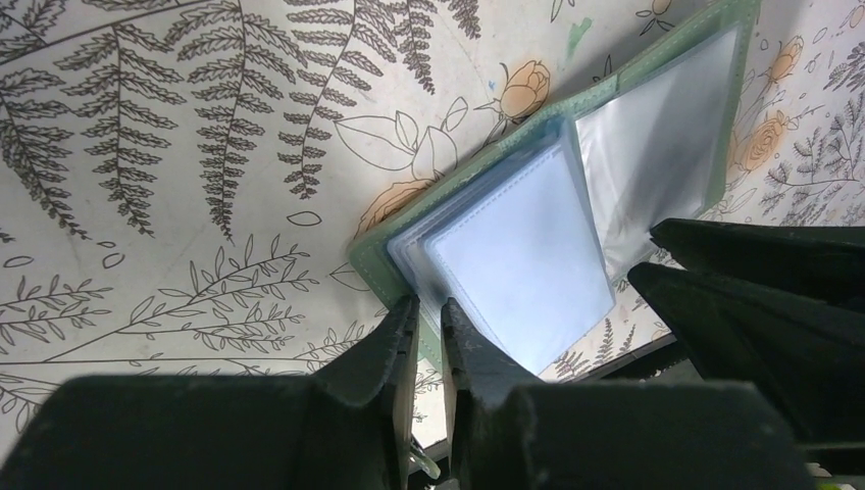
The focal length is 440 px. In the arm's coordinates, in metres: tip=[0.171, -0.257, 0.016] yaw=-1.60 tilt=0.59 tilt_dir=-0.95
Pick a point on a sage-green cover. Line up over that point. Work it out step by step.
Sage-green cover: at (373, 245)
Where the gripper would land: (428, 304)
Error right in the picture ≈ -0.016 m
Error up in the picture ≈ 0.025 m
Picture right, in the arm's axes = (cos(yaw), sin(yaw)) = (cos(-1.60), sin(-1.60)) = (-0.029, -1.000)
Picture up, in the arm's axes = (-sin(yaw), cos(yaw)) = (1.000, -0.029)
Move = error right · picture right + error up · picture up = -0.016 · (-0.029, -1.000) + 0.025 · (1.000, -0.029) = (0.025, 0.015) m
Target = tip + move = (0.171, -0.257) + (0.025, 0.015) = (0.196, -0.242) m
Length of the move = √(0.025² + 0.015²) = 0.029 m
Lined up before the move (within 0.02 m)? 0.029 ≥ 0.02, so no
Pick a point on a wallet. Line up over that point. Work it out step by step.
Wallet: at (520, 235)
Where the gripper would land: (428, 304)
Error right in the picture ≈ 0.031 m
Error up in the picture ≈ 0.021 m
Picture right, in the arm's axes = (cos(yaw), sin(yaw)) = (cos(-1.60), sin(-1.60)) = (-0.029, -1.000)
Picture up, in the arm's axes = (-sin(yaw), cos(yaw)) = (1.000, -0.029)
Move = error right · picture right + error up · picture up = 0.031 · (-0.029, -1.000) + 0.021 · (1.000, -0.029) = (0.020, -0.032) m
Target = tip + move = (0.171, -0.257) + (0.020, -0.032) = (0.191, -0.289) m
Length of the move = √(0.020² + (-0.032)²) = 0.038 m
Lined up before the move (within 0.02 m)? 0.038 ≥ 0.02, so no
